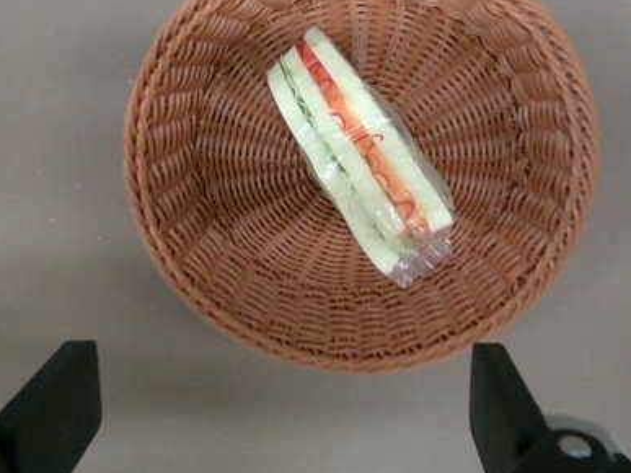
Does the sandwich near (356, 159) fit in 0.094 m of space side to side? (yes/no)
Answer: yes
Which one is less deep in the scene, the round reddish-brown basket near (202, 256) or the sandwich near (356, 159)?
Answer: the sandwich
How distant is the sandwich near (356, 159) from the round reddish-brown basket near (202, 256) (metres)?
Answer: approx. 0.152 m
